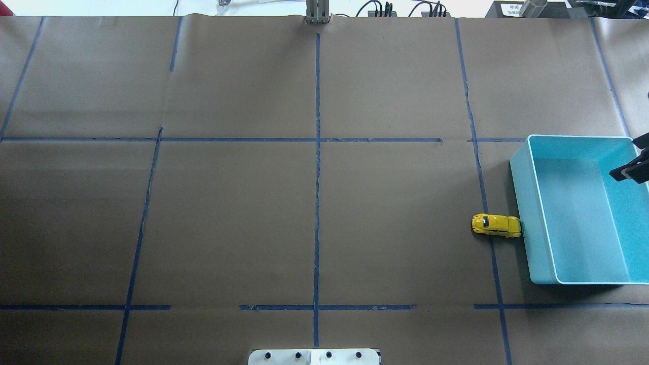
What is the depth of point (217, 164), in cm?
86.8
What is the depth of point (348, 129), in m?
0.906
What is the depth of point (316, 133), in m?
0.902
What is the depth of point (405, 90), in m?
0.950
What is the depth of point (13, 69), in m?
0.965
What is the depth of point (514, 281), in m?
0.784
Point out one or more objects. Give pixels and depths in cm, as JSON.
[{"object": "aluminium frame post", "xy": [317, 11], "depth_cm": 99.0}, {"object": "black power strip", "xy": [441, 11], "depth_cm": 112.9}]
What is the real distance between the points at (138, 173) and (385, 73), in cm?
68.6
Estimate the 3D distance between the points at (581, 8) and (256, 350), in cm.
139.8
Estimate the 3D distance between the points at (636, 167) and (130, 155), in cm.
102.3
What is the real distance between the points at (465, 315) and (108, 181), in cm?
87.5
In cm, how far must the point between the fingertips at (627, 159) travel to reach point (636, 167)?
9.1
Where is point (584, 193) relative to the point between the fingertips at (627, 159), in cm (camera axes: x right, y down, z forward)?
8.2, 6.7, 21.7
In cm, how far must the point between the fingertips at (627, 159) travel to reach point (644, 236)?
25.2
